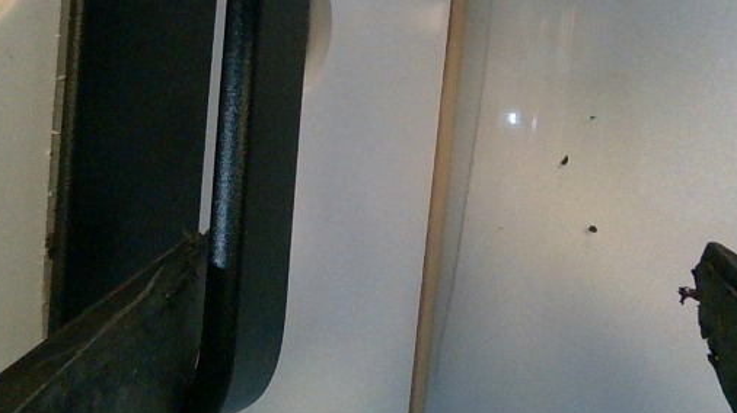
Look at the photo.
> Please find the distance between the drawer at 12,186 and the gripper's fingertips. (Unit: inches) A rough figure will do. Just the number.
3
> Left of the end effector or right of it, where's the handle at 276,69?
left
